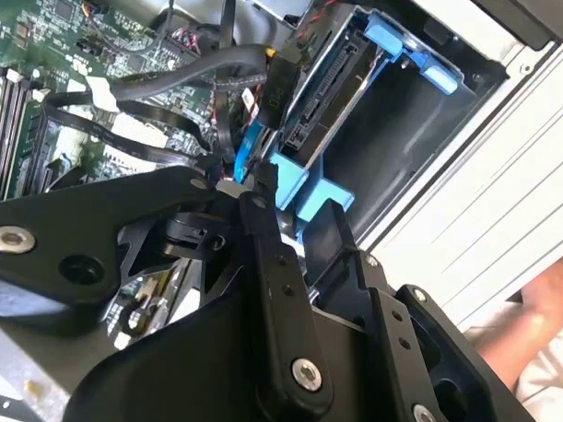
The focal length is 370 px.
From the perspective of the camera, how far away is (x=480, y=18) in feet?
0.445

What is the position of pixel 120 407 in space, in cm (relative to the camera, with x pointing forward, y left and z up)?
(5.2, 2.3, -2.8)

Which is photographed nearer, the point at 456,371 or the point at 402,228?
the point at 456,371

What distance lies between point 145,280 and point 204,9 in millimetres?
273

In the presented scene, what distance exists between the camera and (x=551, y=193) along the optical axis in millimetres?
358

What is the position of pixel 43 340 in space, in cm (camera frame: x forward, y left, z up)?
(6.1, 4.0, -2.2)

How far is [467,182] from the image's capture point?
0.355 meters

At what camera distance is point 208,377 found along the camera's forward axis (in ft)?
0.205

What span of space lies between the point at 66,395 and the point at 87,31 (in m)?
0.299

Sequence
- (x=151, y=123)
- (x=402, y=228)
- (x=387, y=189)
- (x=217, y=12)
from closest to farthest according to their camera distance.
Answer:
(x=387, y=189), (x=217, y=12), (x=151, y=123), (x=402, y=228)

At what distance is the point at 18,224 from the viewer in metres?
0.066

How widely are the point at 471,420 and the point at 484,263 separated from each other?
372mm

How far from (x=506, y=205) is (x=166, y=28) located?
13.94 inches

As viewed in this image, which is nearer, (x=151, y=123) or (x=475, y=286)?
(x=151, y=123)

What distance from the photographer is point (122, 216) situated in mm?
80

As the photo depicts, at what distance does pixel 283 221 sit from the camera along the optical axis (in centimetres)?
20.7

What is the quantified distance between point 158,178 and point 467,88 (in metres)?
0.143

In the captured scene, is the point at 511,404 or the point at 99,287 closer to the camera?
the point at 99,287

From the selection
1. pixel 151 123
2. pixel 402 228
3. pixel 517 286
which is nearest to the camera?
pixel 151 123

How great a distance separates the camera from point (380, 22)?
0.490ft

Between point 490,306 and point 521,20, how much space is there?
0.395 meters

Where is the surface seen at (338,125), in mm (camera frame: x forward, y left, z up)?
(179, -28, 42)

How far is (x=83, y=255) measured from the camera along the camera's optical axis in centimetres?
6.7
